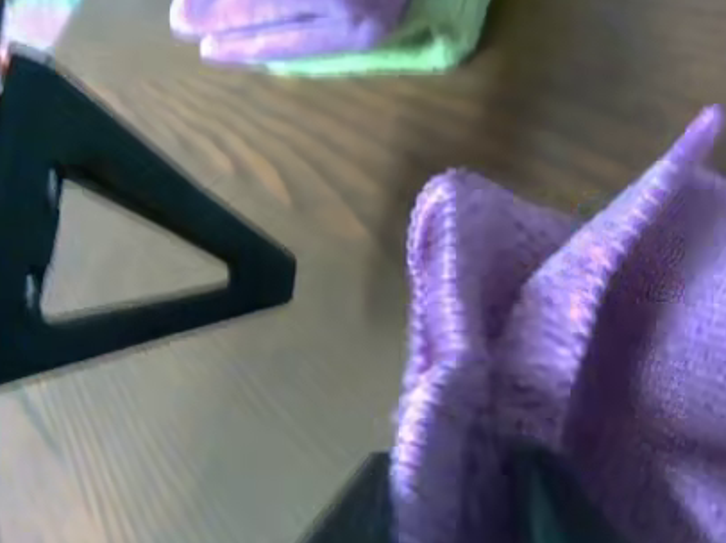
1. For alignment with the green cloth near (x=422, y=34), how should the TCP move sideways and vertically in the tool frame?
Left: 12 millimetres; up: 64 millimetres.
2. How far from the camera would you say the green cloth near (x=422, y=34) is?
229 millimetres.
